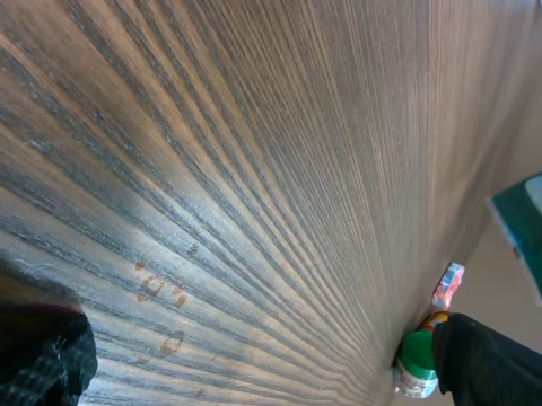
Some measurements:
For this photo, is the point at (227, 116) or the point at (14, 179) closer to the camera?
the point at (14, 179)
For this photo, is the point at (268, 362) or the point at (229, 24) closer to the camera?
the point at (229, 24)
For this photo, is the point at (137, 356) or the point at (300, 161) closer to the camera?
the point at (137, 356)
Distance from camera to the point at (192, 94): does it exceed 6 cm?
yes
